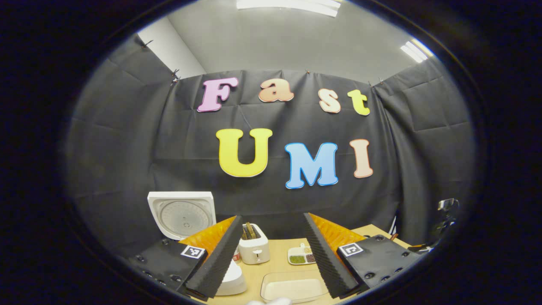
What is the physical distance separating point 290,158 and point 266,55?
6.759ft

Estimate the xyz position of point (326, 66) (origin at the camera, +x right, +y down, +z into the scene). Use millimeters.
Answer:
(960, -1696, 1795)

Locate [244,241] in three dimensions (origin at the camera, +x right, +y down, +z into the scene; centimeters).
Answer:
(-11.7, 44.7, 47.8)

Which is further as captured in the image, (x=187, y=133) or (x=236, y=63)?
(x=236, y=63)

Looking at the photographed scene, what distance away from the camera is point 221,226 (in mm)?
114

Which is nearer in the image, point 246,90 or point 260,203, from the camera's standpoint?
point 260,203

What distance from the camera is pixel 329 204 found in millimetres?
826

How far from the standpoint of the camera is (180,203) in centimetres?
38.6

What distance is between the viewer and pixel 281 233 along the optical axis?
2.602ft

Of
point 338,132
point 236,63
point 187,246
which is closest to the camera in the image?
point 187,246

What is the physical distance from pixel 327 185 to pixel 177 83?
61.35 inches

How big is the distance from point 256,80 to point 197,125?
0.60 meters

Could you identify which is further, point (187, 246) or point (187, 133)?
point (187, 133)

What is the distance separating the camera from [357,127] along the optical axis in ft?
3.06

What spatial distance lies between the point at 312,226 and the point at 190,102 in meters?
1.14

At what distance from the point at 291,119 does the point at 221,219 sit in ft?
2.99

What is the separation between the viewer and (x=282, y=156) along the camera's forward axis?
2.858 ft

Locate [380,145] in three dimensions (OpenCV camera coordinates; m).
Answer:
(0.940, -0.076, 0.894)

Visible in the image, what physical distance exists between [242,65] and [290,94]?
1775 millimetres

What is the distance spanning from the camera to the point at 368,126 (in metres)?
0.93

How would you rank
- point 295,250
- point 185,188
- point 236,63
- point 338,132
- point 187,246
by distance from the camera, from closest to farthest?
point 187,246
point 295,250
point 185,188
point 338,132
point 236,63

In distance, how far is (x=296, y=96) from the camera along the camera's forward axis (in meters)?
0.95

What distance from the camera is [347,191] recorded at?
0.84m
